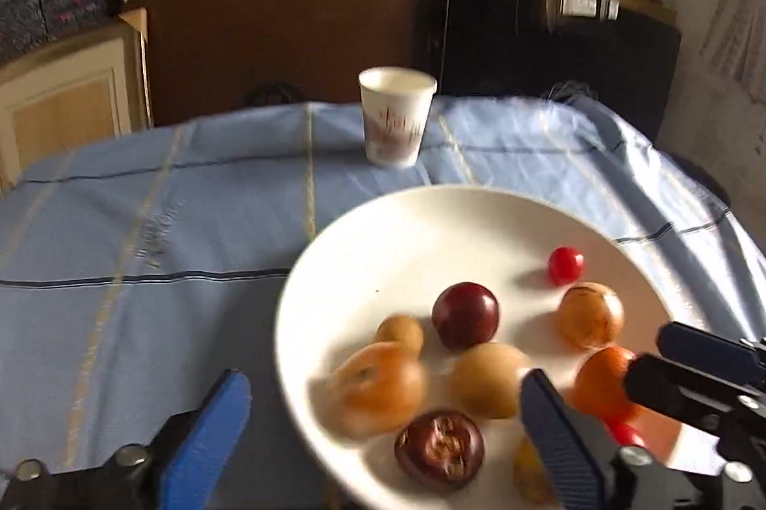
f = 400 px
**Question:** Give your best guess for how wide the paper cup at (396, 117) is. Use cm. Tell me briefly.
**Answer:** The paper cup at (396, 117) has a width of 6.0 cm.

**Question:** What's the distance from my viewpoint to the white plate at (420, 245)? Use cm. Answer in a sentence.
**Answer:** From the lens, the white plate at (420, 245) is about 28.9 cm away.

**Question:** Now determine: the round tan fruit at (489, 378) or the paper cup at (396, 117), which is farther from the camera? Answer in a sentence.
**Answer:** Of the round tan fruit at (489, 378) and the paper cup at (396, 117), the more remote from the camera is the paper cup.

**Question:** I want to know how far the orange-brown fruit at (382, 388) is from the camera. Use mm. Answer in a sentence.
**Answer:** From the lens, the orange-brown fruit at (382, 388) is about 178 mm away.

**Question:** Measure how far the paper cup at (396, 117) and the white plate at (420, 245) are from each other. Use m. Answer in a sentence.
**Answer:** The 3D distance between the paper cup at (396, 117) and the white plate at (420, 245) comes to 0.132 m.

